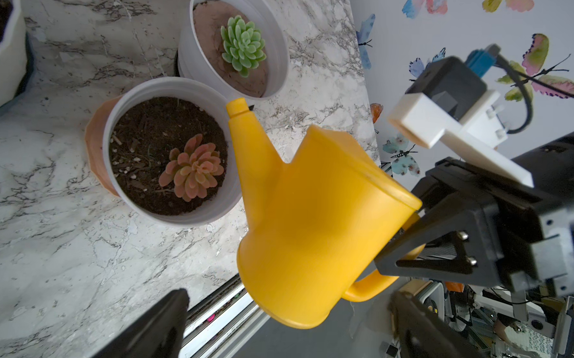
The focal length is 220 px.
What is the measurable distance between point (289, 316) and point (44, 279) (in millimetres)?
258

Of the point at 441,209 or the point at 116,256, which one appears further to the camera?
the point at 116,256

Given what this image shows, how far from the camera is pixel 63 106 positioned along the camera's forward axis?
23.5 centimetres

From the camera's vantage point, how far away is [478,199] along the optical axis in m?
0.14

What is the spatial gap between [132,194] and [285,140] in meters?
0.30

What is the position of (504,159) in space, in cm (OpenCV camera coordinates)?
(14.0, -1.2, 13.8)

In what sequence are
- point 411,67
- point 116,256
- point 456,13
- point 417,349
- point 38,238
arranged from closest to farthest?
point 417,349 → point 38,238 → point 116,256 → point 456,13 → point 411,67

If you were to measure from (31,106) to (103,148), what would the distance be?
143mm

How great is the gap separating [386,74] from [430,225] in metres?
0.70

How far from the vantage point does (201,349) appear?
0.32 meters

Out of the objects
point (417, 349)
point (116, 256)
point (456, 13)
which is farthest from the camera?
point (456, 13)

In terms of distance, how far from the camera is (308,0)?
0.52 metres

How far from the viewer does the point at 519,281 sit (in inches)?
5.27

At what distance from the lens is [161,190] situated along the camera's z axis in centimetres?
22.3

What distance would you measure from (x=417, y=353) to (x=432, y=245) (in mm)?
118

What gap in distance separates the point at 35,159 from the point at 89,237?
0.09 meters

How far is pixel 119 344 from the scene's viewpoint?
0.07m

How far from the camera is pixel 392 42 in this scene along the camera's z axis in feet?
2.18

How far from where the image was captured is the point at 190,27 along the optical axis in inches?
8.39

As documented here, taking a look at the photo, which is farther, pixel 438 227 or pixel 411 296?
pixel 438 227

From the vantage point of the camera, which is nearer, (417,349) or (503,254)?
(417,349)

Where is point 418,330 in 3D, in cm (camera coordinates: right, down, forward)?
(4.4, 4.7, 7.1)

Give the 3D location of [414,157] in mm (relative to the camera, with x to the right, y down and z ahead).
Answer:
(433, -67, 732)
